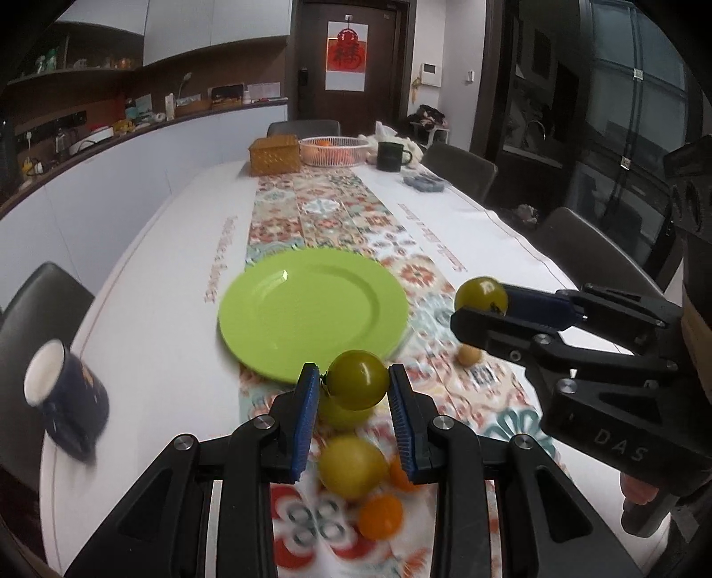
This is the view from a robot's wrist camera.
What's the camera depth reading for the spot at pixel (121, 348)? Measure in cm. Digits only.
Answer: 26
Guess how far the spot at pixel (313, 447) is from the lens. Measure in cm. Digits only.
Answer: 21
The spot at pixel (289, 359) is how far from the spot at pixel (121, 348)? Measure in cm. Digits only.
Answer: 24
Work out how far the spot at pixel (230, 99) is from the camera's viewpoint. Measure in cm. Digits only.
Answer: 134
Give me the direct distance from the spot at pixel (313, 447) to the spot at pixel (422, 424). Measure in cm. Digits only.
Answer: 16
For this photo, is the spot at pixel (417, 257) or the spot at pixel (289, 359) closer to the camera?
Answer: spot at pixel (289, 359)
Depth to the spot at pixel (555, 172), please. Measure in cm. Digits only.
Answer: 178
